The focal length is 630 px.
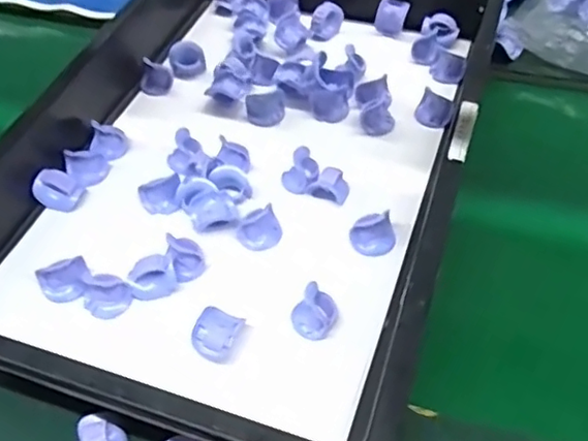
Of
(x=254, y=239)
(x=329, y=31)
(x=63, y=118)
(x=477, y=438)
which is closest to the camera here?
(x=477, y=438)

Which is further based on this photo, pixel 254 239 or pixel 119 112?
pixel 119 112

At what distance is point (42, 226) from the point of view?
21.80 inches

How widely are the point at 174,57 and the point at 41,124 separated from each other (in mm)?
179

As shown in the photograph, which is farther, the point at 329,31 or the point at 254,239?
the point at 329,31

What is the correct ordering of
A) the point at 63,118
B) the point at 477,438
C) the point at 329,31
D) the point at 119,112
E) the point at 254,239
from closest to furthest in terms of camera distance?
1. the point at 477,438
2. the point at 254,239
3. the point at 63,118
4. the point at 119,112
5. the point at 329,31

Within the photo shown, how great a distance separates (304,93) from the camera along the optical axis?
637 mm

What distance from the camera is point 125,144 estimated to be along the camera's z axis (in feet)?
1.987

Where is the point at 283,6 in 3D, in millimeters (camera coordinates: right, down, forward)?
(-12, -250, 735)

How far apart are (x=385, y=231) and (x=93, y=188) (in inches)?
10.59

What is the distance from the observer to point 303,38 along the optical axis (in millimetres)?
689

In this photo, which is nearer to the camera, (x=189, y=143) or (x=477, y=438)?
(x=477, y=438)

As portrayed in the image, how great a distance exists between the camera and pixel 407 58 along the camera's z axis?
692 mm

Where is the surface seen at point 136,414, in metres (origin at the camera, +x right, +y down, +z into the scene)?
(-0.091, 0.113, 0.365)

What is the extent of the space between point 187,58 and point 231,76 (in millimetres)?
67

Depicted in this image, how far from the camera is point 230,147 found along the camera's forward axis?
0.565m

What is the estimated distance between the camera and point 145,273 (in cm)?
48.0

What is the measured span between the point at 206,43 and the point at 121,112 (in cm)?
14.8

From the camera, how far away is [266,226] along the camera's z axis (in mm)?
522

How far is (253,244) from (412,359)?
7.59 inches

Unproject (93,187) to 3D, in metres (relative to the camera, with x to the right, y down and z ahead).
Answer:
(-0.184, -0.030, 0.574)

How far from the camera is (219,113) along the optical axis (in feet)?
2.118

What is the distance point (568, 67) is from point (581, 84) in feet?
0.075
